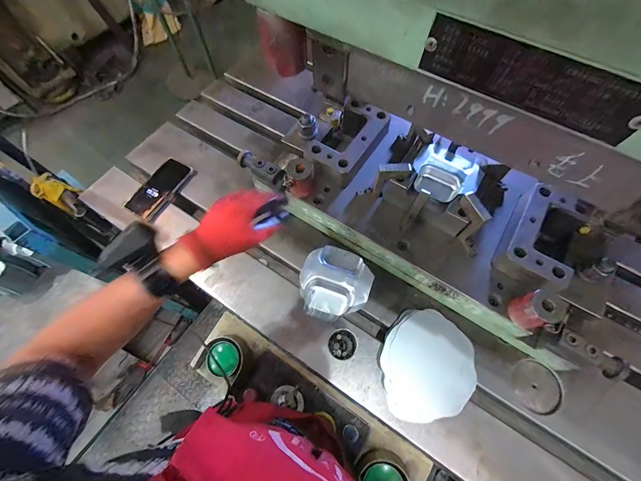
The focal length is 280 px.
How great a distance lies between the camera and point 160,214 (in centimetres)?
65.1

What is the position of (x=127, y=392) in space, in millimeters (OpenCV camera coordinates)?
(-835, 656, 1222)

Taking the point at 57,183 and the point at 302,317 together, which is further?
the point at 57,183

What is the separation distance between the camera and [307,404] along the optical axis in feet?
1.83

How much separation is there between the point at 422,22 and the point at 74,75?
2833 mm

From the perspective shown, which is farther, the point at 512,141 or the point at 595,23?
the point at 512,141

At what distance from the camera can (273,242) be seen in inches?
23.86

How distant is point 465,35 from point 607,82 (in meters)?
0.09

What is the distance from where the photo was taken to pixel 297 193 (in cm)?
55.6

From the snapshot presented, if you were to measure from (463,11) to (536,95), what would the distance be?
7.8cm

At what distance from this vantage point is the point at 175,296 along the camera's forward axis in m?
1.38

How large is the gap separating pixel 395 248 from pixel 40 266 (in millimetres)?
1108

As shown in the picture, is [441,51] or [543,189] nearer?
[441,51]

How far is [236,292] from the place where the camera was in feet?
1.89

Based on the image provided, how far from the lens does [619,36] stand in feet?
0.50

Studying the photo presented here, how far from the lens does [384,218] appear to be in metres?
0.53

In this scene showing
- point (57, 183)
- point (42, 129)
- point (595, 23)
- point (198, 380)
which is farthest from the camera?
point (42, 129)

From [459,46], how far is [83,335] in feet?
1.51

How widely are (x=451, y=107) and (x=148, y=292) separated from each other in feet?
1.29

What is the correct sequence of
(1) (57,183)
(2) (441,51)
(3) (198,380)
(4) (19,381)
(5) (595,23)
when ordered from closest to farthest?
(5) (595,23)
(2) (441,51)
(4) (19,381)
(1) (57,183)
(3) (198,380)

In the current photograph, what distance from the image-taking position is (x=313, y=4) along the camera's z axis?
0.784 ft

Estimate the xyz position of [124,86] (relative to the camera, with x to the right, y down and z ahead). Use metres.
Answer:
(-1.464, -1.145, 2.108)

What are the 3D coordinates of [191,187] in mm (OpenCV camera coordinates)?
(-310, -128, 678)
